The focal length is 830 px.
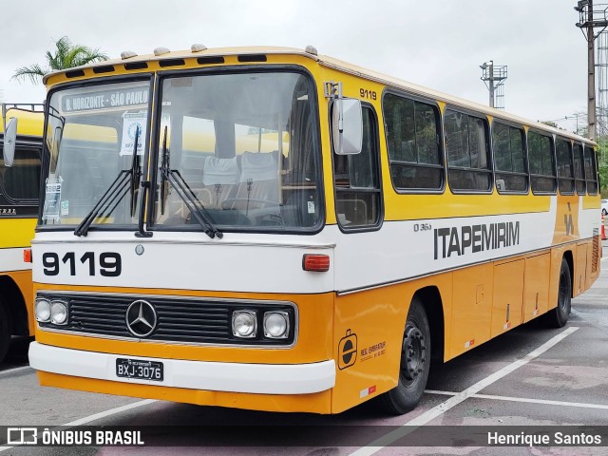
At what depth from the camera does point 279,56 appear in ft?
18.6

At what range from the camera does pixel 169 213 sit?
5824 mm

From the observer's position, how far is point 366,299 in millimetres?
6176

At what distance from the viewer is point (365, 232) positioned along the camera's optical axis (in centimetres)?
618

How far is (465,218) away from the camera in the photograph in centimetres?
830

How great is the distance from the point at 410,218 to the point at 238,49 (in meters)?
2.16

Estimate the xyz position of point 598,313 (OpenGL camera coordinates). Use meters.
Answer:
(4.84, -1.41, -13.70)

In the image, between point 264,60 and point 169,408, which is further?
point 169,408

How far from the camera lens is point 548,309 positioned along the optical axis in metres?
11.3

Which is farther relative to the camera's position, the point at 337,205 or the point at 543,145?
the point at 543,145

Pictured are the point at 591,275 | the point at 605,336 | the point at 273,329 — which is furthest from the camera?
the point at 591,275

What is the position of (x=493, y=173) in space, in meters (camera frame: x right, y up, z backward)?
(2.11, 0.61, -9.30)

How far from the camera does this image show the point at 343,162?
595cm

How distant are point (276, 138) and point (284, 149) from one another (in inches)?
3.7

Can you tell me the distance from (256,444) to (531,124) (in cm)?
668

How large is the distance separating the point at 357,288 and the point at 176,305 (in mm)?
1302

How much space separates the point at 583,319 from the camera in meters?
13.1

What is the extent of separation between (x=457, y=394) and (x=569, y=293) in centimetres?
523

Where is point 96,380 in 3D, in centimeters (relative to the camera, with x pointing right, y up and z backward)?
(-148, -109, -596)

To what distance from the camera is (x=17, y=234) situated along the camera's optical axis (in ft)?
30.1

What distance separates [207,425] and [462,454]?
2.11m

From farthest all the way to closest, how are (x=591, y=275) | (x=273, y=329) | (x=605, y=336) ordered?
(x=591, y=275), (x=605, y=336), (x=273, y=329)
